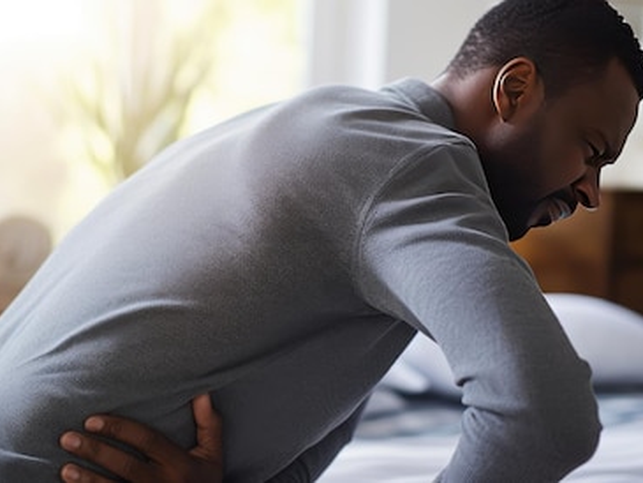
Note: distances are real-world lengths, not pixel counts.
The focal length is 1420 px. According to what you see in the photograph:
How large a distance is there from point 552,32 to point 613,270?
2662 millimetres

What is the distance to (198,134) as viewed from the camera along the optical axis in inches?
55.4

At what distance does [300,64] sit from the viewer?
4.11 meters

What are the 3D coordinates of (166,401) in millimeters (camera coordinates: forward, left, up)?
(1222, 133, -137)

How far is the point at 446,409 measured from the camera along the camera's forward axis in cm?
280

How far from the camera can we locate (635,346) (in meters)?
3.04

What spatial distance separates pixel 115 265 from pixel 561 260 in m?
2.82

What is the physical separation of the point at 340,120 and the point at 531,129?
18 cm

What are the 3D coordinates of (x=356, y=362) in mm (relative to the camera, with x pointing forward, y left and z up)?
(1249, -31, -106)

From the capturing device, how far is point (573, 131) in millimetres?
1208

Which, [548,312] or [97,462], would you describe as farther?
[97,462]

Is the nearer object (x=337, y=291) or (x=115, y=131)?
(x=337, y=291)

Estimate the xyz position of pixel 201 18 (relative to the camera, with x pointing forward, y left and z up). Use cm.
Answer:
(398, 34, 62)

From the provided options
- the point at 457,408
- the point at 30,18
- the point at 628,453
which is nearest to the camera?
the point at 628,453

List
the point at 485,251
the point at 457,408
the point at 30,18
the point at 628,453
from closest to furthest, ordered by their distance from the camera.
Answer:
1. the point at 485,251
2. the point at 628,453
3. the point at 457,408
4. the point at 30,18

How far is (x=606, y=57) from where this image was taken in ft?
3.97

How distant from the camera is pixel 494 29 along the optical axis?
4.21ft

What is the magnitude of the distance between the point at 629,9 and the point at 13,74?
1828mm

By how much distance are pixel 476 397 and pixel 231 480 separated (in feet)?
1.31

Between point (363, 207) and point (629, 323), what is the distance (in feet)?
7.13

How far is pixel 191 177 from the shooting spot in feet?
4.11

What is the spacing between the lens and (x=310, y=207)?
3.67 feet

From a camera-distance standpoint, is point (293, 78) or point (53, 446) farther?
point (293, 78)
